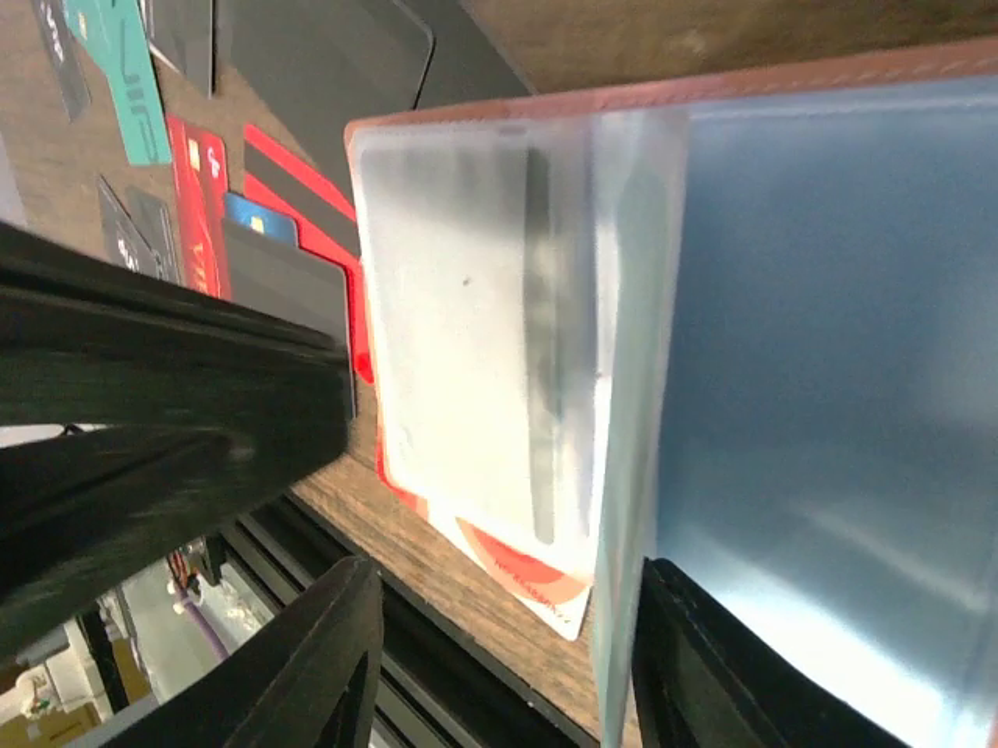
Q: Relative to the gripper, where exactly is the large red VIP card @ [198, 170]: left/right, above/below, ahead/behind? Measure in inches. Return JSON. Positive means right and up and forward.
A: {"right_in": -5, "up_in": 2, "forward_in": 7}
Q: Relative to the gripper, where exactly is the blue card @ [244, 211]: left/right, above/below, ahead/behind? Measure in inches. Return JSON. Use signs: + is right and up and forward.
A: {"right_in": -4, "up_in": 1, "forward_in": 6}
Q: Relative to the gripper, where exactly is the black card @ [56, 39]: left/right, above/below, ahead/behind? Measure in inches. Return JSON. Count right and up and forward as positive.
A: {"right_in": -9, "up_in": 4, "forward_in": 11}
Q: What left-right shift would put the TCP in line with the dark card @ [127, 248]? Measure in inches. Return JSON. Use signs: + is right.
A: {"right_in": -8}
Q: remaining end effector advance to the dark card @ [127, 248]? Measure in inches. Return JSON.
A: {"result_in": 10}
